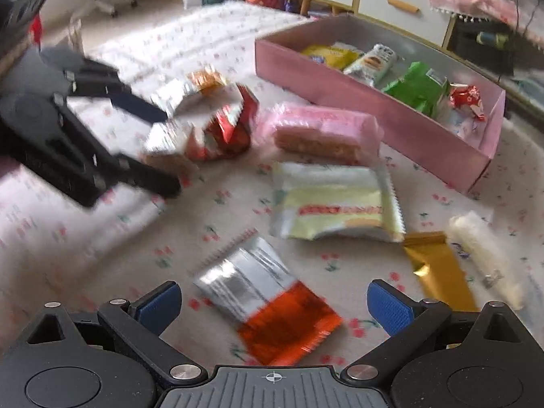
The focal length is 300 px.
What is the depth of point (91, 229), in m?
0.183
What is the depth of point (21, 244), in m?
0.170
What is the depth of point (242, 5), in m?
0.511
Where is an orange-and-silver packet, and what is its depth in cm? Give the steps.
Position in the image: (270, 308)
Edge pixels: (236, 328), (294, 275)
Span in pixels = √((294 - 236)² + (328 - 275)²) = 79 px
Physical span ≈ 4.3 cm
Depth = focal length × physical span / span in pixels = 300 × 4.3 / 79 = 16.3 cm
